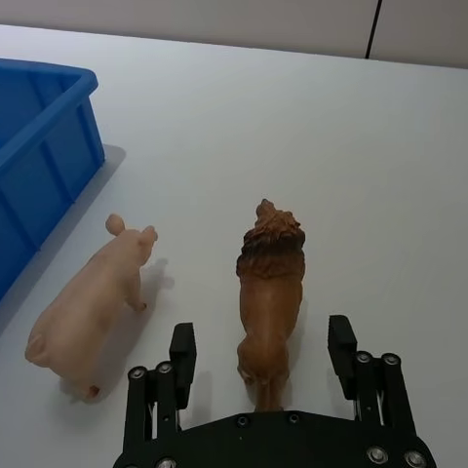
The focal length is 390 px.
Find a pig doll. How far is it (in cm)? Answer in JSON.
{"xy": [92, 313], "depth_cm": 17.6}
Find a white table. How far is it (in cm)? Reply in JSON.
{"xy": [447, 157], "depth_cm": 34.4}
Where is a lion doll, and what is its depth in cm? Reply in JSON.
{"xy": [269, 277], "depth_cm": 17.2}
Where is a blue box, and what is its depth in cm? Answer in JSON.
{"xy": [22, 73], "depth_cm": 28.3}
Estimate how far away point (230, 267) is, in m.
0.254
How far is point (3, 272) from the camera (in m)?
0.227
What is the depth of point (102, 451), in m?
0.177
